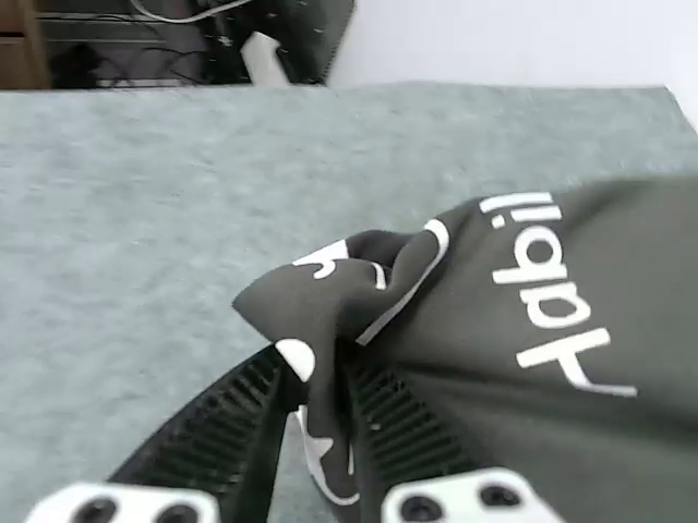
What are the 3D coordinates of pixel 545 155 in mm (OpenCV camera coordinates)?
(151, -74, 359)

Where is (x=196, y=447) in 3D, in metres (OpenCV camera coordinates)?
(-0.025, 0.033, 0.088)

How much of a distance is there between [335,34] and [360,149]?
0.929 m

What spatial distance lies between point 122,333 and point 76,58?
1180 mm

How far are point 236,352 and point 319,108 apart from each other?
166 millimetres

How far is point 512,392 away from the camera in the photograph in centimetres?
11.1

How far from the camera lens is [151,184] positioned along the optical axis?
25.5cm

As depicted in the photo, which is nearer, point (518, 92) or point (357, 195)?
point (357, 195)

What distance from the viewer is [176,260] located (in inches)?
9.46

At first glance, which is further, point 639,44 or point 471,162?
point 639,44

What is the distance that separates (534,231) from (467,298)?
2.3 cm

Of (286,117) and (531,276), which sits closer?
(531,276)

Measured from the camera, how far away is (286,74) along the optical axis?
1.217 m

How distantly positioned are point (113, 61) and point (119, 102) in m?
1.077

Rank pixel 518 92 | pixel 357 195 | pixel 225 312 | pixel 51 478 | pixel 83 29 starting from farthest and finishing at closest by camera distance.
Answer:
1. pixel 83 29
2. pixel 518 92
3. pixel 357 195
4. pixel 225 312
5. pixel 51 478

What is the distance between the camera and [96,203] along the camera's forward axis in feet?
0.794

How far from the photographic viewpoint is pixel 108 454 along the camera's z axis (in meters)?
0.196

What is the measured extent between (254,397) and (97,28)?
4.543ft

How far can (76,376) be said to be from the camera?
20.5 cm

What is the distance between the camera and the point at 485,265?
11.8cm

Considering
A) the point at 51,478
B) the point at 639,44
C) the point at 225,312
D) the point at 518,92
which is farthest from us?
the point at 639,44

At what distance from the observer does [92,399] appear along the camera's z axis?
0.203 m

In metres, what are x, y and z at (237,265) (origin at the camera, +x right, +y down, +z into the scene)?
(-0.050, 0.004, 0.249)
